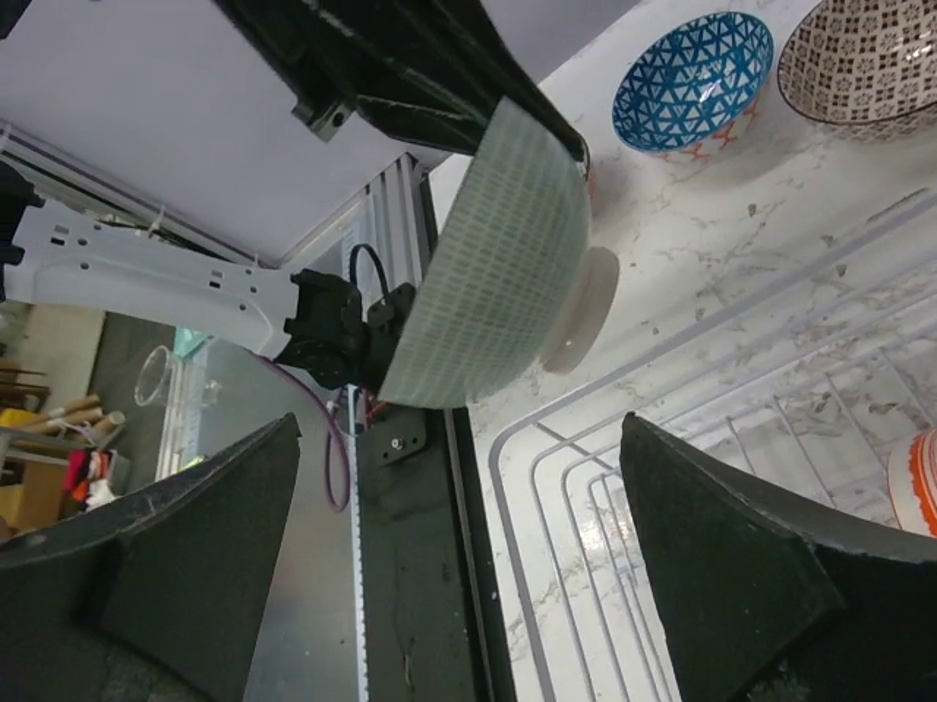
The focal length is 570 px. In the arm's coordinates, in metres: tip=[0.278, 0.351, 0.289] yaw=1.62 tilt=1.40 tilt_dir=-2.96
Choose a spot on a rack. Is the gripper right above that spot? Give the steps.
Rack: pixel (798, 386)
Going straight down, the gripper lands at: (735, 554)
Offset right in the picture ≈ 0.059 m
Offset up in the picture ≈ 0.092 m
Picture right, in the arm's axes = (cos(yaw), sin(yaw)) = (cos(1.62), sin(1.62)) = (-0.049, 0.999)
Picture up, in the arm's axes = (-sin(yaw), cos(yaw)) = (-0.999, -0.049)
Move = offset right · picture right + offset up · picture up = 0.059 · (-0.049, 0.999) + 0.092 · (-0.999, -0.049) = (-0.095, 0.054) m
New position = tip + move = (0.278, 0.351) + (-0.095, 0.054) = (0.183, 0.405) m
Distance to move = √((-0.095)² + 0.054²) = 0.109 m
Lined up (within 0.02 m)? 0.109 ≥ 0.02, so no
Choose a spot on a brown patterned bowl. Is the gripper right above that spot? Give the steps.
Brown patterned bowl: pixel (857, 69)
Going straight down, the gripper lands at: (735, 554)
Offset right in the picture ≈ 0.148 m
Offset up in the picture ≈ 0.291 m
Picture right, in the arm's axes = (cos(yaw), sin(yaw)) = (cos(1.62), sin(1.62)) = (-0.049, 0.999)
Picture up, in the arm's axes = (-sin(yaw), cos(yaw)) = (-0.999, -0.049)
Move = offset right · picture right + offset up · picture up = 0.148 · (-0.049, 0.999) + 0.291 · (-0.999, -0.049) = (-0.298, 0.134) m
New position = tip + move = (0.278, 0.351) + (-0.298, 0.134) = (-0.020, 0.485) m
Distance to move = √((-0.298)² + 0.134²) = 0.327 m
Lined up (within 0.02 m)? 0.327 ≥ 0.02, so no
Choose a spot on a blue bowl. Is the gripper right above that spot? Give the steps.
Blue bowl: pixel (688, 95)
Going straight down, the gripper lands at: (735, 554)
Offset right in the picture ≈ 0.046 m (as if seen from straight overhead; perspective puts the point's pixel left of the landing spot)
Offset up in the picture ≈ 0.347 m
Picture right, in the arm's axes = (cos(yaw), sin(yaw)) = (cos(1.62), sin(1.62)) = (-0.049, 0.999)
Picture up, in the arm's axes = (-sin(yaw), cos(yaw)) = (-0.999, -0.049)
Move = offset right · picture right + offset up · picture up = 0.046 · (-0.049, 0.999) + 0.347 · (-0.999, -0.049) = (-0.349, 0.029) m
New position = tip + move = (0.278, 0.351) + (-0.349, 0.029) = (-0.071, 0.380) m
Distance to move = √((-0.349)² + 0.029²) = 0.350 m
Lined up (within 0.02 m)? 0.350 ≥ 0.02, so no
